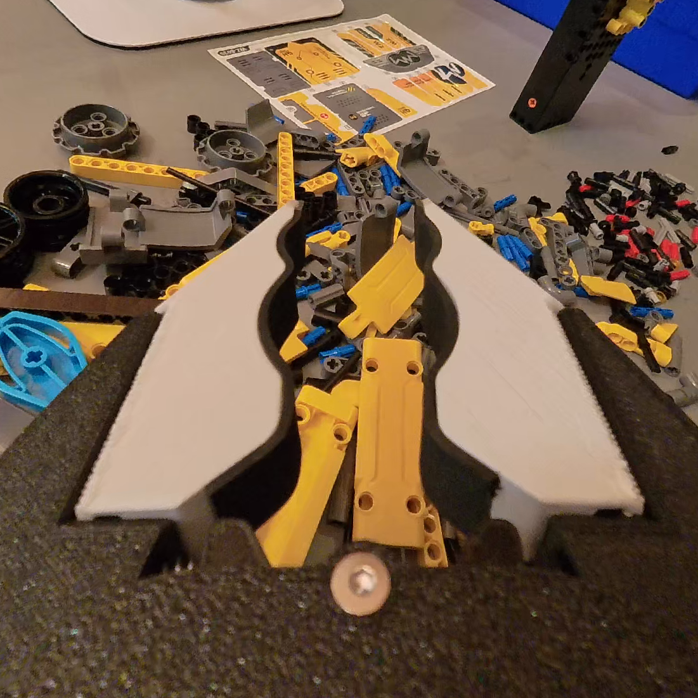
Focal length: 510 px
From where this photo was taken, how far away is the spot at (659, 203)? In millimeters, please.
=> Approx. 337 mm
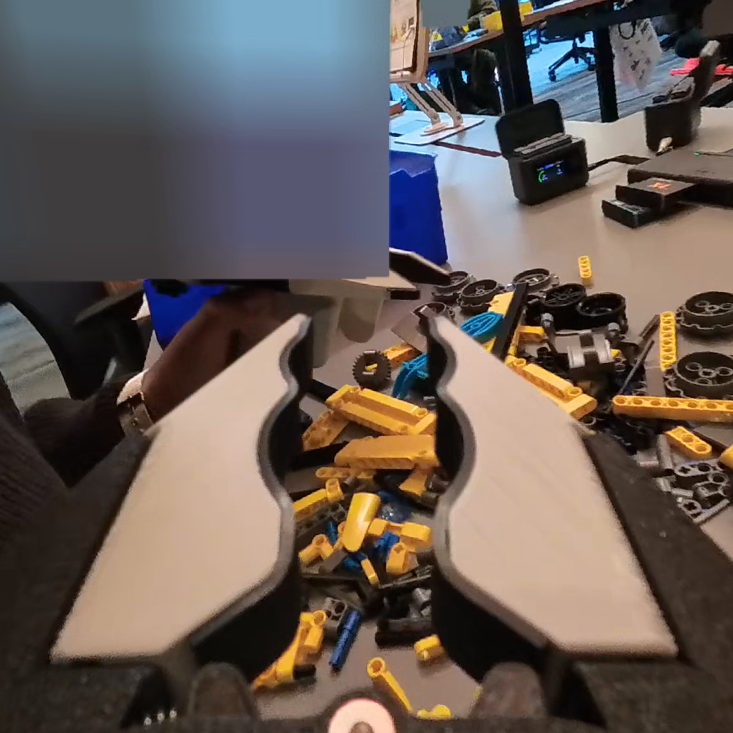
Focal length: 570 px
From where this photo was taken, how far away is the spot at (340, 484)? In millimeters, please.
=> Approx. 314 mm
